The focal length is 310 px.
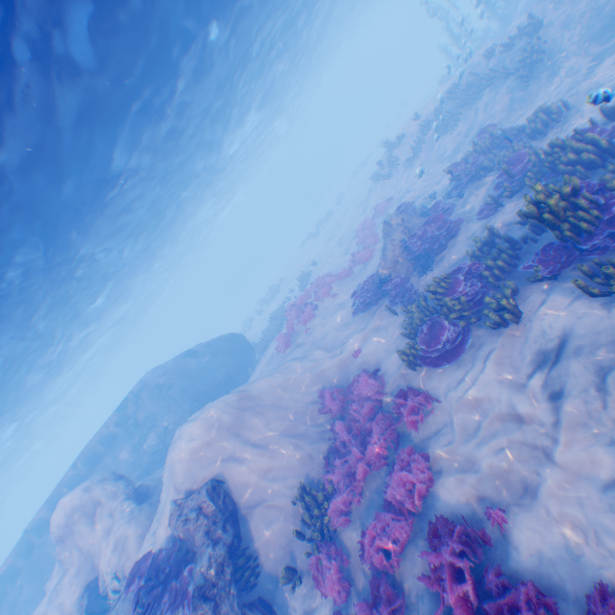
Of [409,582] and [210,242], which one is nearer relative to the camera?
[409,582]

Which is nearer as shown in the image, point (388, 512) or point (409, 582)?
point (409, 582)

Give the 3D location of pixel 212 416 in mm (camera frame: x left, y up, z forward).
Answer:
(3400, -3918, 11047)

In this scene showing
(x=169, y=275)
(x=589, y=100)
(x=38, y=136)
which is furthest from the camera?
(x=169, y=275)

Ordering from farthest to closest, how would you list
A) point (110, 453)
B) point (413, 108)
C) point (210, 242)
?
point (210, 242) → point (413, 108) → point (110, 453)

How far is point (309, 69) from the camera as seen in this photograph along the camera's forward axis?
37.2 m

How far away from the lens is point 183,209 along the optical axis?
28.2 meters

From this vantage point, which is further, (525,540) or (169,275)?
(169,275)

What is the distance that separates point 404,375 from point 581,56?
14904 mm

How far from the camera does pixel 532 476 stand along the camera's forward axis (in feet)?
17.9

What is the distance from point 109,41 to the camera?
8.98 metres

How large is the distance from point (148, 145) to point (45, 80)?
7289 mm

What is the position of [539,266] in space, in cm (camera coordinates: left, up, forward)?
(-537, 94, 711)

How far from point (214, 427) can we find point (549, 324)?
10107 mm

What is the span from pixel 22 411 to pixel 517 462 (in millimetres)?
34769

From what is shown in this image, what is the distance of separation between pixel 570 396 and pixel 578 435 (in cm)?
73

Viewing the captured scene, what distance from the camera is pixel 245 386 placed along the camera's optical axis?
1260 cm

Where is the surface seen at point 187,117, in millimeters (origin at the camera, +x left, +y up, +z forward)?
(6523, 10348, 16766)

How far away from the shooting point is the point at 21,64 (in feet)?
23.8

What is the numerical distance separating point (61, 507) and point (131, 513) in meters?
3.82

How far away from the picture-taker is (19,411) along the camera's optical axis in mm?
25078

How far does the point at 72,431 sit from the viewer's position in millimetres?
71375

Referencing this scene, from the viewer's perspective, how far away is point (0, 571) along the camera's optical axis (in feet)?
56.2
